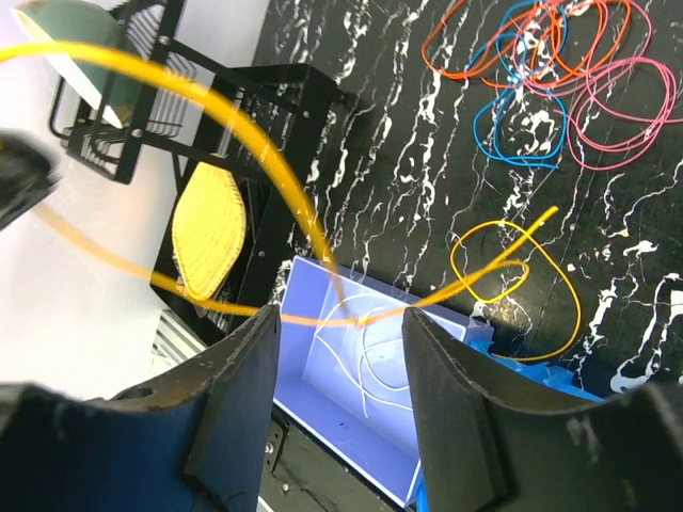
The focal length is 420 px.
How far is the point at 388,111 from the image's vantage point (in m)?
0.52

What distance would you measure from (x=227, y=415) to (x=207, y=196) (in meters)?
0.65

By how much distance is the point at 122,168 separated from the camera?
0.42m

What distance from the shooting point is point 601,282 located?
0.35 metres

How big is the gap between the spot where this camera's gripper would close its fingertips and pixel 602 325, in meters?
0.29

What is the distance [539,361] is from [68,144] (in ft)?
2.19

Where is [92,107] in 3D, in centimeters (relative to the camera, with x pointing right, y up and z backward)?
(-37.0, 22.4, -60.4)

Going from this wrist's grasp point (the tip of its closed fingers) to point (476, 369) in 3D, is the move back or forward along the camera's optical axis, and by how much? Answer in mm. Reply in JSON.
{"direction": "back", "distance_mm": 61}

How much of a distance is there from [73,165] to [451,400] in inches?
28.84

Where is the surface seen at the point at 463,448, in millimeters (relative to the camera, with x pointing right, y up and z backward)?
(21, -33, -73)

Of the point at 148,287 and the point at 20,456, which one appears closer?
the point at 20,456

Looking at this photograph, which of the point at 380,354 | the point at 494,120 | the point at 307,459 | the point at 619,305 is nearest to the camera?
the point at 619,305

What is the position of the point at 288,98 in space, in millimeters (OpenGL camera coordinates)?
(-89, 252, -649)

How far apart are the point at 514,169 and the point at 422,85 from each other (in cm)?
16.3

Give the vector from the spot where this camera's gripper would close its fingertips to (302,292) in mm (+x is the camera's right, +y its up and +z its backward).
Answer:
(-50, -20, -358)

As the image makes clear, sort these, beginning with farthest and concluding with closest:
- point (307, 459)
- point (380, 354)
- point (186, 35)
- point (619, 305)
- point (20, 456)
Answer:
point (186, 35)
point (307, 459)
point (380, 354)
point (619, 305)
point (20, 456)

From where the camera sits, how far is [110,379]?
2.592 ft

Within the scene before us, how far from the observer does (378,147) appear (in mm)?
523

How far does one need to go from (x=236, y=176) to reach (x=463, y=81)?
14.06 inches

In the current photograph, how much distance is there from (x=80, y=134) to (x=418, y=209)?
0.50 meters

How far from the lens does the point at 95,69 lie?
1.493 feet

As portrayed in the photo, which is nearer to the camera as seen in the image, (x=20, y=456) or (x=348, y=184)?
(x=20, y=456)

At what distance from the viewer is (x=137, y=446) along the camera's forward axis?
0.05 m

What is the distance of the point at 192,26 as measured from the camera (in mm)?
694

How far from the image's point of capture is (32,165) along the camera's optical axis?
11.3 centimetres

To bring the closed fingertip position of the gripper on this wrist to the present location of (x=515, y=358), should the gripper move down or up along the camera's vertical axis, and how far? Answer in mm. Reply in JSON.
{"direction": "down", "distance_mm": 71}

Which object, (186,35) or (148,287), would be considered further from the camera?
(148,287)
